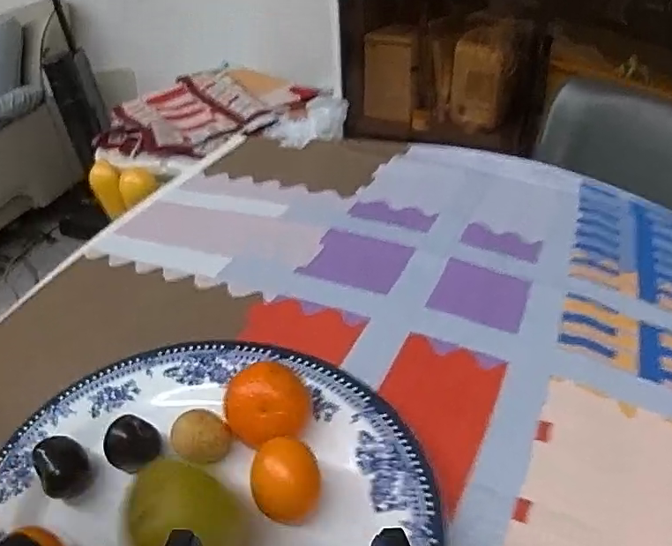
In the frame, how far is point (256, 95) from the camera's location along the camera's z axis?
1392 millimetres

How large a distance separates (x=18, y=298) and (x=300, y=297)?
1623 millimetres

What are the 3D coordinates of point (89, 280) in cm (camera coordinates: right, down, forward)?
(-17.9, 0.0, 37.1)

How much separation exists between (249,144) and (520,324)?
1.204 feet

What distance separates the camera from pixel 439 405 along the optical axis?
27.1 centimetres

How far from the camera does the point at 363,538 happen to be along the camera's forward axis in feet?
0.661

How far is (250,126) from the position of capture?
4.099 ft

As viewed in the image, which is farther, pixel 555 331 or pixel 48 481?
pixel 555 331

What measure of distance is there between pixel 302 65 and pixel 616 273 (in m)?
1.331

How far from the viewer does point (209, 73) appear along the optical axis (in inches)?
59.19

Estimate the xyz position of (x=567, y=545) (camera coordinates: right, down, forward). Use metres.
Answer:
(0.105, 0.113, 0.202)

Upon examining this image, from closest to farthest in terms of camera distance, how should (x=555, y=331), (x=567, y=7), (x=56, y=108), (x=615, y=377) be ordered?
(x=615, y=377), (x=555, y=331), (x=567, y=7), (x=56, y=108)

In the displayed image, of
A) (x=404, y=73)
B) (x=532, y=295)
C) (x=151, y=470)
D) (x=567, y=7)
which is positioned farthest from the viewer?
(x=404, y=73)

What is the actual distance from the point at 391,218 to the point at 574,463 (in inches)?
9.66

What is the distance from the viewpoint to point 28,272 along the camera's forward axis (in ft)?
5.631

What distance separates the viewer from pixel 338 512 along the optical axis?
214 millimetres

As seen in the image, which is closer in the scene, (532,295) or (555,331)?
(555,331)

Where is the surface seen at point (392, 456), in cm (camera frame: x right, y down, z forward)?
(2.6, 8.0, 23.0)

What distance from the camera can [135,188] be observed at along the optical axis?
1114mm

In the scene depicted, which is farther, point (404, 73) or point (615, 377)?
point (404, 73)

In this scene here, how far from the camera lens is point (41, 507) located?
0.692 feet

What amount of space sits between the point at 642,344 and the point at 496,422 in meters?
0.134

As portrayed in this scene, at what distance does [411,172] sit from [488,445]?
31.3 cm
